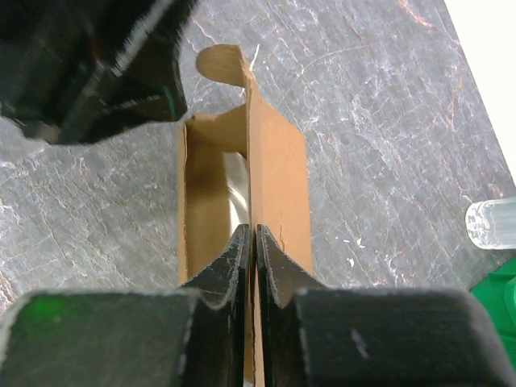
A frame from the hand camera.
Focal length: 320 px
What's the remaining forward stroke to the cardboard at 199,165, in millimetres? 118 millimetres
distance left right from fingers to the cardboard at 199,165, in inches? left 1.9 inches
